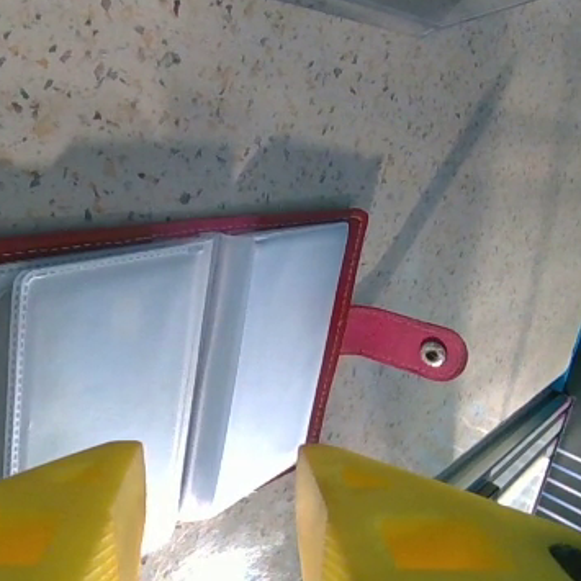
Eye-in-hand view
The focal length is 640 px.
<question>Robot, is the red cover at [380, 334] under 8 centimeters from your finger tips?</question>
<answer>No</answer>
